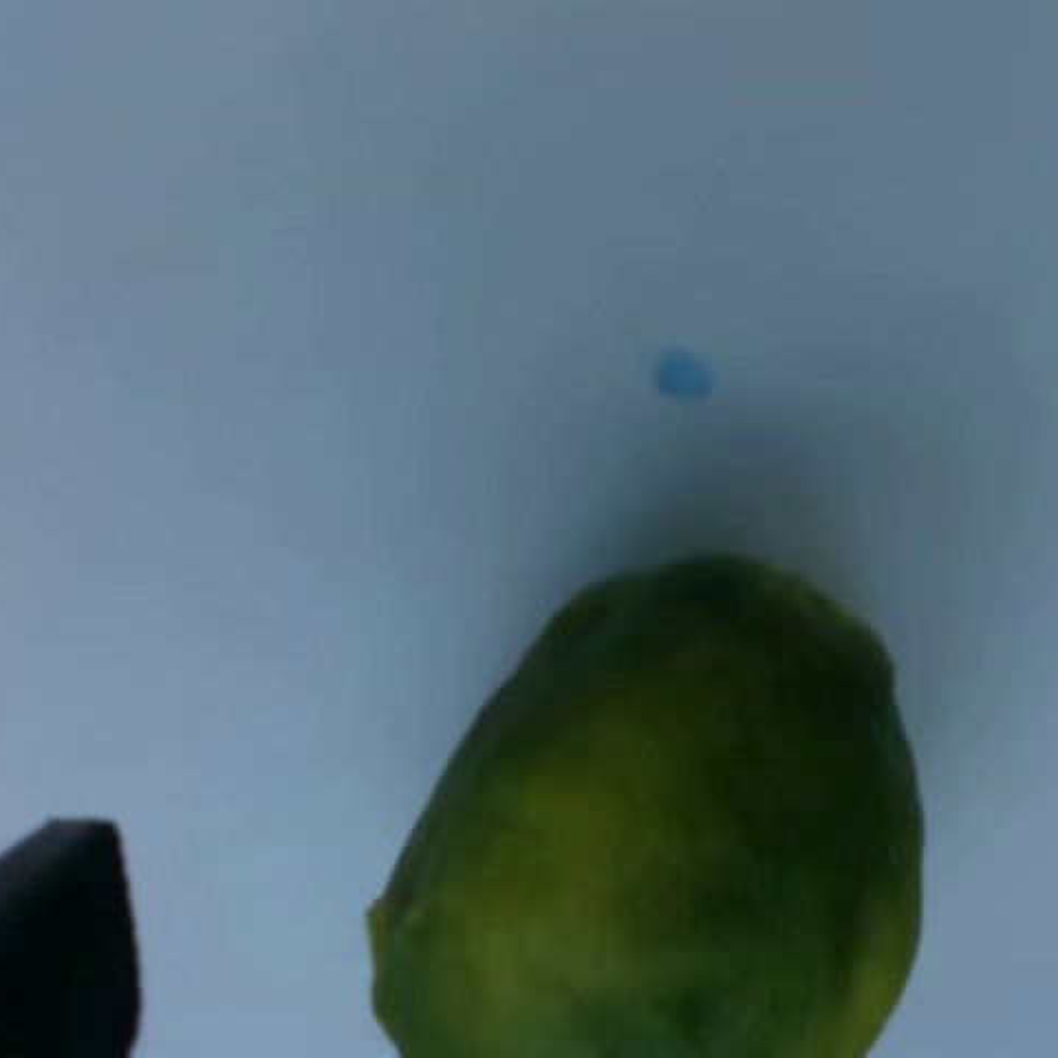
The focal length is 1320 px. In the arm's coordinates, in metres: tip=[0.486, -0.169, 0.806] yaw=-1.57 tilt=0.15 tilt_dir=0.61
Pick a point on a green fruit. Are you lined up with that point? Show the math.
Green fruit: pixel (660, 860)
Where the gripper would land: (646, 780)
Gap right in the image ≈ 0.002 m
Gap up in the image ≈ -0.007 m
Image right, in the arm's axes = (cos(yaw), sin(yaw)) = (cos(-1.57), sin(-1.57)) = (0.001, -1.000)
Image up, in the arm's axes = (-sin(yaw), cos(yaw)) = (1.000, 0.001)
Move = gap right × image right + gap up × image up = 0.002 × (0.001, -1.000) + (-0.007) × (1.000, 0.001) = (-0.007, -0.002) m
New position = tip + move = (0.486, -0.169) + (-0.007, -0.002) = (0.479, -0.171) m
Length of the move = √((-0.007)² + (-0.002)²) = 0.007 m
Lined up (within 0.02 m)? 0.007 < 0.02, so yes
